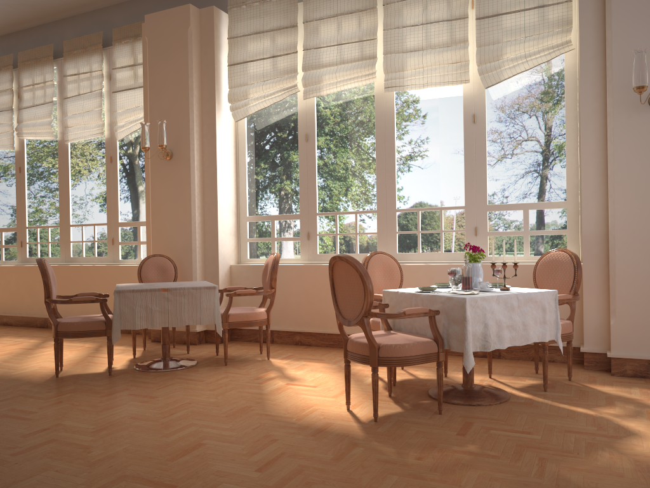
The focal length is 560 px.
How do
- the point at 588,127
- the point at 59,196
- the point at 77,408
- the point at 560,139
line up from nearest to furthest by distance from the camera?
the point at 77,408 → the point at 588,127 → the point at 560,139 → the point at 59,196

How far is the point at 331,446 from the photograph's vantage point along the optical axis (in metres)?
2.74

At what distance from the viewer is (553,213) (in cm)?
471

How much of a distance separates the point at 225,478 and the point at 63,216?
5841 millimetres

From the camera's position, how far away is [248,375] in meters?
4.30

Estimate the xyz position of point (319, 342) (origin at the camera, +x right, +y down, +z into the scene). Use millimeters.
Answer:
(-53, 890, 5490)

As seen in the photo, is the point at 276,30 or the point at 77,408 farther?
the point at 276,30

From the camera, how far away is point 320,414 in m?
3.27

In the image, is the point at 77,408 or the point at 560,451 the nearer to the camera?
the point at 560,451

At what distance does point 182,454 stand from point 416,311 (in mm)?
1410

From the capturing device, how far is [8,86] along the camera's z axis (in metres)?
7.60

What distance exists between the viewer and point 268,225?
5913mm

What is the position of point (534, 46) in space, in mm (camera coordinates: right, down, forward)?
(1696, -1649, 4551)

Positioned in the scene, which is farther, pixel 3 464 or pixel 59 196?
pixel 59 196

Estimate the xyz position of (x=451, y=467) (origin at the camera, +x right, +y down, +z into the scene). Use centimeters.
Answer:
(55, 94, 246)

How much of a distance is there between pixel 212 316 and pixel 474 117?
2823mm

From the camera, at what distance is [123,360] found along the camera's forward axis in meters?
4.98

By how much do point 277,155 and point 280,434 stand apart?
3.52 metres

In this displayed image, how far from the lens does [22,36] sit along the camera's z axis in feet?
25.2

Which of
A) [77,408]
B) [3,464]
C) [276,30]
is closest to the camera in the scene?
[3,464]

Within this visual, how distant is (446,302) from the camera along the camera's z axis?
323 centimetres

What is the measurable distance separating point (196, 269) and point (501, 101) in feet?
10.8

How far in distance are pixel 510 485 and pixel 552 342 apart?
65.3 inches
